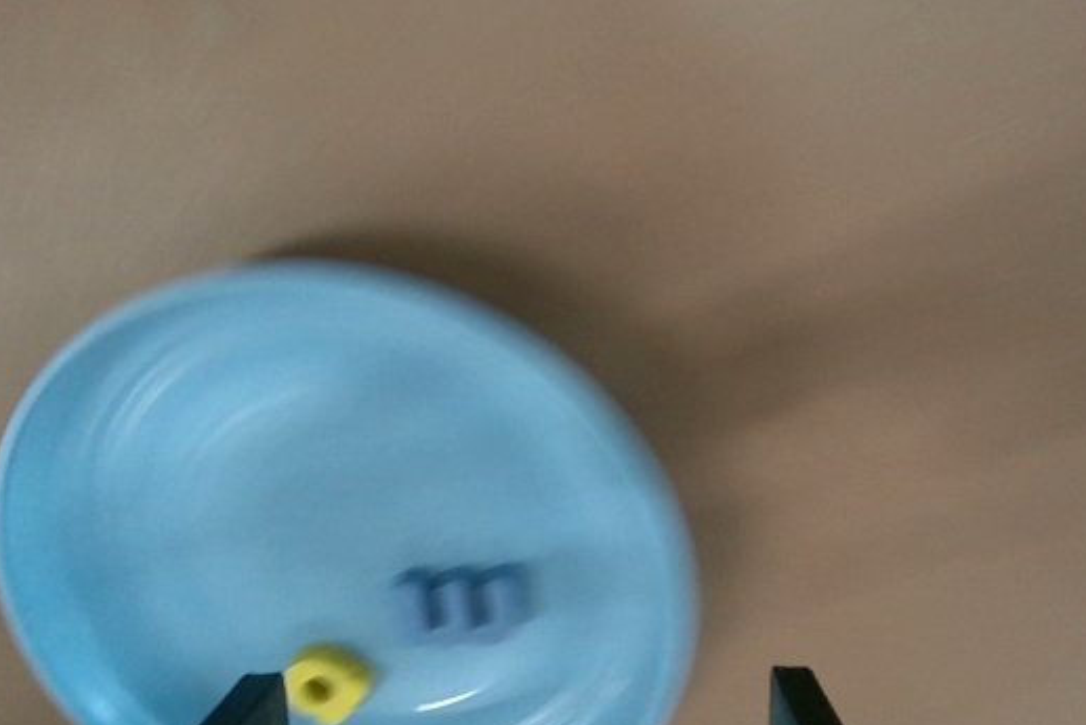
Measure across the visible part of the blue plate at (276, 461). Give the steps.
True size ≈ 19.5 cm
Opposite edges: (26, 395), (667, 720)
Size in pixels = sqrt((667 - 26)^2 + (720 - 395)^2) = 719 px
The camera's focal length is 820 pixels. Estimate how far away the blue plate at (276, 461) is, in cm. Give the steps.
Distance from the camera = focal length * true size / size in pixels = 820 * 19.5 / 719 = 22.2 cm
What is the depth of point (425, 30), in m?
0.19
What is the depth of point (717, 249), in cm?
20.5
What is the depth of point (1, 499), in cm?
21.9
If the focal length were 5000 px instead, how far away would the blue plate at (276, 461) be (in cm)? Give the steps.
Distance from the camera = focal length * true size / size in pixels = 5000 * 19.5 / 719 = 135.6 cm
